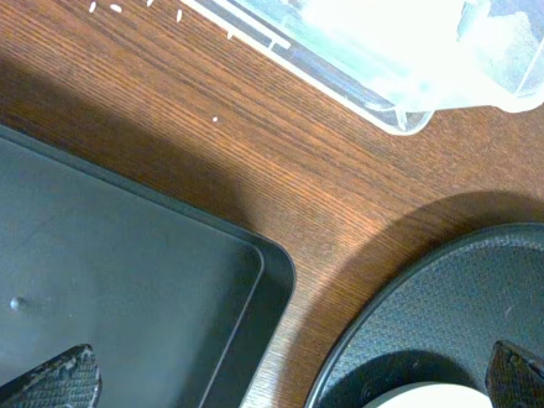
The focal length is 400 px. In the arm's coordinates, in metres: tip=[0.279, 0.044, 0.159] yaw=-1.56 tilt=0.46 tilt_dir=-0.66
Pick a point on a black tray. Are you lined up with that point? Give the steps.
Black tray: pixel (522, 284)
Going straight down, the gripper lands at: (218, 249)
Offset right in the picture ≈ 0.251 m
Offset up in the picture ≈ -0.041 m
Picture right, in the arm's axes = (cos(yaw), sin(yaw)) = (cos(-1.56), sin(-1.56)) = (0.011, -1.000)
Picture up, in the arm's axes = (-sin(yaw), cos(yaw)) = (1.000, 0.011)
Move = offset right × picture right + offset up × picture up = 0.251 × (0.011, -1.000) + (-0.041) × (1.000, 0.011) = (-0.038, -0.251) m
Target = tip + move = (0.279, 0.044) + (-0.038, -0.251) = (0.241, -0.207) m
Length of the move = √((-0.038)² + (-0.251)²) = 0.254 m
Lined up (within 0.02 m)? 0.254 ≥ 0.02, so no
